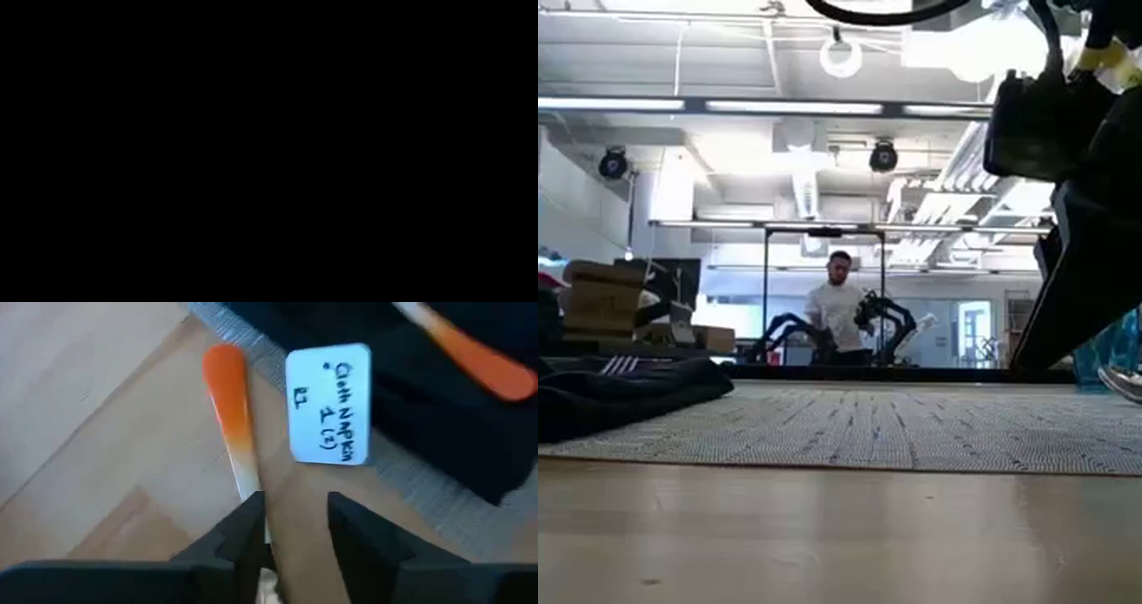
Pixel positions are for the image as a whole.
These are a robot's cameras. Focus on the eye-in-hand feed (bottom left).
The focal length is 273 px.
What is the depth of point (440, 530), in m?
0.12
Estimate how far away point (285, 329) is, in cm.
13.8
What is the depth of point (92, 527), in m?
0.14
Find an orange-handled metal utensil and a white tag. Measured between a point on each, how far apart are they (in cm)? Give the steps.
Orange-handled metal utensil: at (233, 420), depth ≈ 13.7 cm
White tag: at (330, 402), depth ≈ 11.8 cm
Gap across the image ≈ 4.5 cm
Depth gap = 13.7 − 11.8 = 1.9 cm
Distance = √(gap across the image² + depth gap²) = √(4.5² + 1.9²) = 4.9 cm
